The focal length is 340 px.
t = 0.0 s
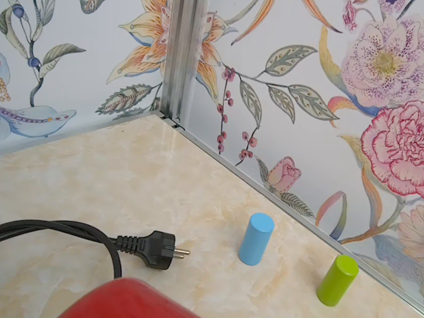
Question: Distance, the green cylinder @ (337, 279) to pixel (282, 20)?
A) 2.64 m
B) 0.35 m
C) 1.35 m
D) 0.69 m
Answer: B) 0.35 m

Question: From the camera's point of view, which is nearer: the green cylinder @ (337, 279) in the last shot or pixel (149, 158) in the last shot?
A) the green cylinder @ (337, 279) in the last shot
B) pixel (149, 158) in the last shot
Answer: A) the green cylinder @ (337, 279) in the last shot

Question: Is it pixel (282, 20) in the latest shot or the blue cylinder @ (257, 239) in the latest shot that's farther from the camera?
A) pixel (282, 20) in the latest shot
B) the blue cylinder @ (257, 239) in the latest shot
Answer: A) pixel (282, 20) in the latest shot

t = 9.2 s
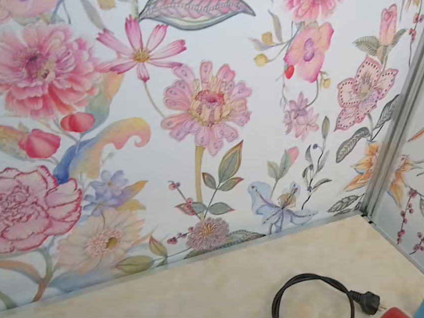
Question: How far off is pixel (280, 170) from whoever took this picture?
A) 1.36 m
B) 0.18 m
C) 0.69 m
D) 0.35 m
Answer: C) 0.69 m

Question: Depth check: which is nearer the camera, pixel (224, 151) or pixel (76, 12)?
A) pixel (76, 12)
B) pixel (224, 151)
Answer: A) pixel (76, 12)

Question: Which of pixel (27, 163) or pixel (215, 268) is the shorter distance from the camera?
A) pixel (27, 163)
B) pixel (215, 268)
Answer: A) pixel (27, 163)

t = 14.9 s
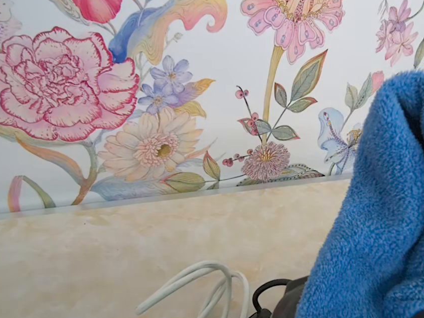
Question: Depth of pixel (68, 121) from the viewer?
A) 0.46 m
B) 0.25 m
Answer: A) 0.46 m

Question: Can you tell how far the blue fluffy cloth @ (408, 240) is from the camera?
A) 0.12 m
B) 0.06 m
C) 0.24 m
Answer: A) 0.12 m

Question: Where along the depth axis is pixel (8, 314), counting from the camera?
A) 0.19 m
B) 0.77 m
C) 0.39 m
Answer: C) 0.39 m

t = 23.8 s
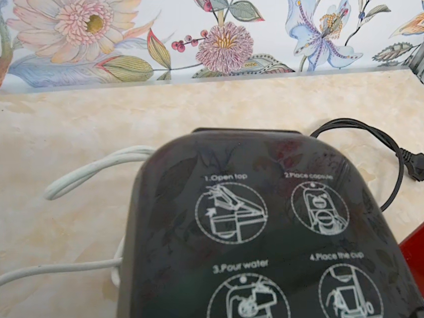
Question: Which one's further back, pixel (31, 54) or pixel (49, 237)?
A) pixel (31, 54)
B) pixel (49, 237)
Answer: A) pixel (31, 54)

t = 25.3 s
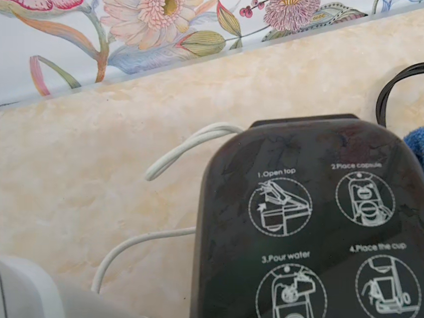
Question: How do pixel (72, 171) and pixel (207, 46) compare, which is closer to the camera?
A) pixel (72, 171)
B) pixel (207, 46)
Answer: A) pixel (72, 171)

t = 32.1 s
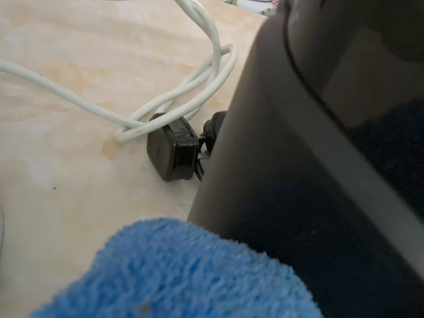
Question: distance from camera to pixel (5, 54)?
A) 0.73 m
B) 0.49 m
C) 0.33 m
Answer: C) 0.33 m

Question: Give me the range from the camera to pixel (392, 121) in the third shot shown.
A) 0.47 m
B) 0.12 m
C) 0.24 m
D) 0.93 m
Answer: B) 0.12 m

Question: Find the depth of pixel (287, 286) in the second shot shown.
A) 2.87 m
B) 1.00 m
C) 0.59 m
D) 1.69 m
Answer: C) 0.59 m

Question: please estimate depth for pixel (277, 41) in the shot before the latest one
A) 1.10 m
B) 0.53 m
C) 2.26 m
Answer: B) 0.53 m

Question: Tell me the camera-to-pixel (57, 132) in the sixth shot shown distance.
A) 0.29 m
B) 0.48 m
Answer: A) 0.29 m

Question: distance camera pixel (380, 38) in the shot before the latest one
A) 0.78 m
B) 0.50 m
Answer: B) 0.50 m

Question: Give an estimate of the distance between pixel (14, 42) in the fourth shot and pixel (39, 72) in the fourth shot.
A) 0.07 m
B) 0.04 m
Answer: B) 0.04 m

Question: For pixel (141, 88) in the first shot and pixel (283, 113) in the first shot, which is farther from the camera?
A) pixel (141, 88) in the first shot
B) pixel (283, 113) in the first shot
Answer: A) pixel (141, 88) in the first shot

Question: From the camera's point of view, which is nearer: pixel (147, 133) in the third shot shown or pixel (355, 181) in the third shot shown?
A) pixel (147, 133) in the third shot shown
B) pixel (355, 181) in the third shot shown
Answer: B) pixel (355, 181) in the third shot shown

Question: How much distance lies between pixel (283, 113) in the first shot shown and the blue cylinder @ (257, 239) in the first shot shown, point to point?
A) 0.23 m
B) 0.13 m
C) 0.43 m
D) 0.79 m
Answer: A) 0.23 m

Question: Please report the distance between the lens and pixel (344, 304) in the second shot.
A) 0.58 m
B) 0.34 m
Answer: A) 0.58 m

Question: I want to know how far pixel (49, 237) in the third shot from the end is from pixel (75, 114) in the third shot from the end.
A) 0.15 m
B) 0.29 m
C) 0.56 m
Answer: A) 0.15 m

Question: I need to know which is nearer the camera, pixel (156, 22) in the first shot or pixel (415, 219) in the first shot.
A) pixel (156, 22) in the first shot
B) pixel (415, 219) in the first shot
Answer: B) pixel (415, 219) in the first shot

